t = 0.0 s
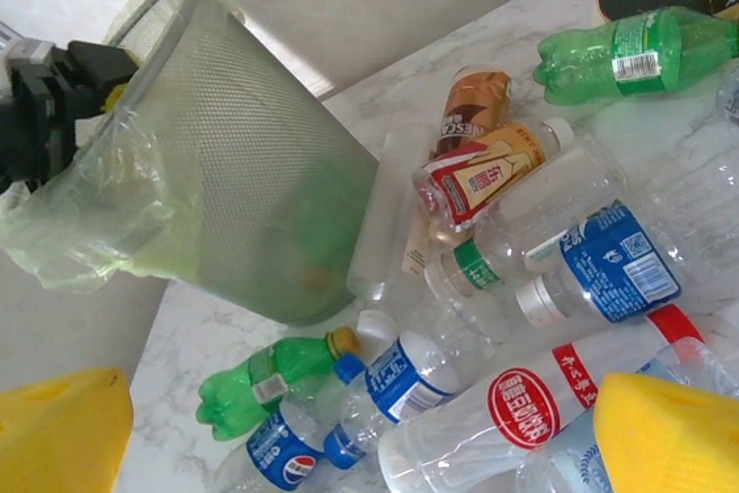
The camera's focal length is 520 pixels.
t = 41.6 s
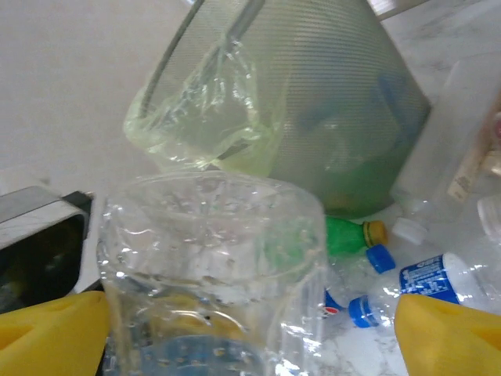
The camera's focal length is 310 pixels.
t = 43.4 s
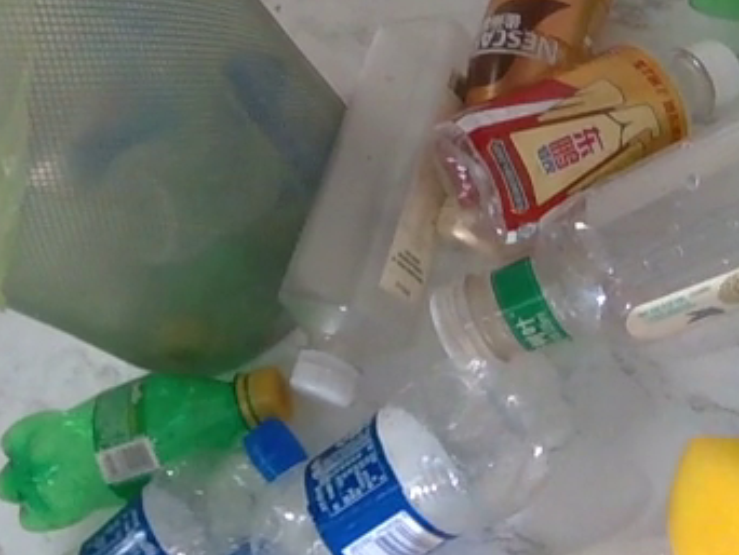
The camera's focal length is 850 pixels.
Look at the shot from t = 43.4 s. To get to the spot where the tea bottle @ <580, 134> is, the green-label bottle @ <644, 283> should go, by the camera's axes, 1 cm to the left, 6 cm up and 3 cm forward.
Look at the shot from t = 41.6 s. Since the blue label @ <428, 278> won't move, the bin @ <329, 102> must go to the right in the image to meet it.
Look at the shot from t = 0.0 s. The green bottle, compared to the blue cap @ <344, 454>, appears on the right side in the image.
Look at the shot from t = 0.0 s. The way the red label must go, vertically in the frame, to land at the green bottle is up.
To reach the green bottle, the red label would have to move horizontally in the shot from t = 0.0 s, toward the right.
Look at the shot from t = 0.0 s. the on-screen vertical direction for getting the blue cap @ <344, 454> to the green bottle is up
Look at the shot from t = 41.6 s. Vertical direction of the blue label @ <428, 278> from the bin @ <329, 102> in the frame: down
